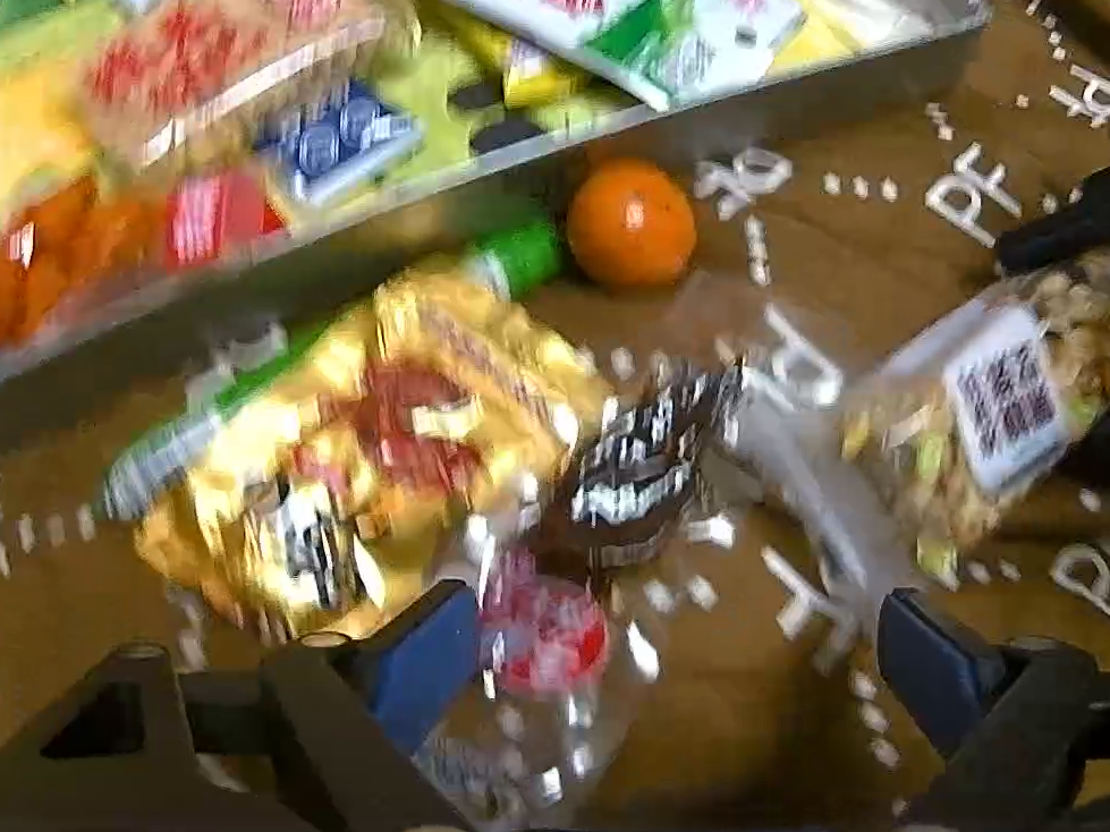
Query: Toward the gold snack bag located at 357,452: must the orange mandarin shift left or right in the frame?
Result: Left
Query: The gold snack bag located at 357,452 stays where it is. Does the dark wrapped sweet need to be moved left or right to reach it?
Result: Left
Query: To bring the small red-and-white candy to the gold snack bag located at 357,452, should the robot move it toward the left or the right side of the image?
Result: Left
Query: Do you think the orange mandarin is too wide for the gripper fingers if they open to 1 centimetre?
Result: Yep
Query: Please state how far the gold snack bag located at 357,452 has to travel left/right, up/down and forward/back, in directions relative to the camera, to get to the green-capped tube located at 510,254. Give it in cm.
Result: 2.4 centimetres right, 4.9 centimetres up and 4.4 centimetres forward
